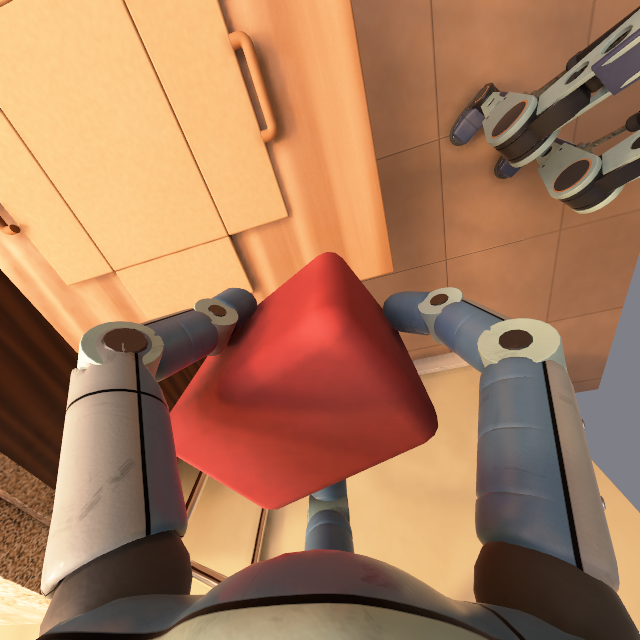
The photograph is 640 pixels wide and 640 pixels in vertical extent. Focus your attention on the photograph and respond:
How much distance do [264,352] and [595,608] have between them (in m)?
0.07

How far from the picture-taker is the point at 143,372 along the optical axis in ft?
0.21

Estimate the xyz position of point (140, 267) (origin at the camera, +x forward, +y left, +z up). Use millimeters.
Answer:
(265, 181, 53)

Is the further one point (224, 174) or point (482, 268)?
point (482, 268)

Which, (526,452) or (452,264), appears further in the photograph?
(452,264)

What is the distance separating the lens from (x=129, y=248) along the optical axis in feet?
0.84

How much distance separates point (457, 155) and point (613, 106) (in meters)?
0.46

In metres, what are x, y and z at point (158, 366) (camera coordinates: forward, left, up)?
(0.074, 0.046, -0.013)

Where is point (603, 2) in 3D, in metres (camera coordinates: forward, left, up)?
(0.704, -0.762, 0.854)

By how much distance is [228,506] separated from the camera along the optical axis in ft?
3.17

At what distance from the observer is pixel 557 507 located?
41 millimetres

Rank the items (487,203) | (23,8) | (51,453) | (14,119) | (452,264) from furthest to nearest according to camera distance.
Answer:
(452,264), (487,203), (51,453), (14,119), (23,8)

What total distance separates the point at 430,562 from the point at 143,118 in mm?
1021

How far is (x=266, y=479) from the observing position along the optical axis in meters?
0.09

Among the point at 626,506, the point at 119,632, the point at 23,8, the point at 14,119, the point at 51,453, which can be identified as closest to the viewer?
the point at 119,632

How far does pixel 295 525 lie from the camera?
85.1 centimetres

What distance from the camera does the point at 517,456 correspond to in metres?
0.05

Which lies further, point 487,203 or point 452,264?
point 452,264

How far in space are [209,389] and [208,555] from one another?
1117mm

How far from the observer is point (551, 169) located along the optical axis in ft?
2.12

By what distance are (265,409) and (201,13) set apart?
0.26m

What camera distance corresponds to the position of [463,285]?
1113mm

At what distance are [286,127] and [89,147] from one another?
0.16 m
